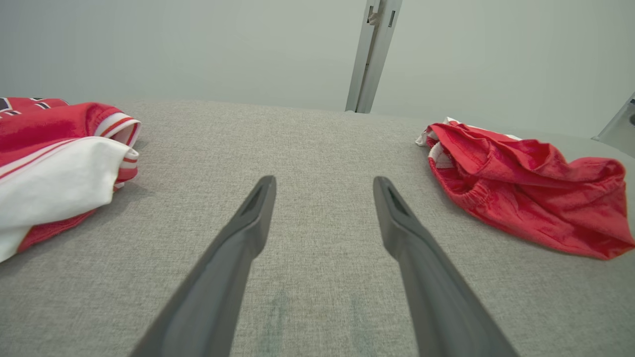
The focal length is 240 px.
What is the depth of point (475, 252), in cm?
19.3
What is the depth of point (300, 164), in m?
0.250
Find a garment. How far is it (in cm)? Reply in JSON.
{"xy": [552, 200], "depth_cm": 20.1}
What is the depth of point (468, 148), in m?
0.228
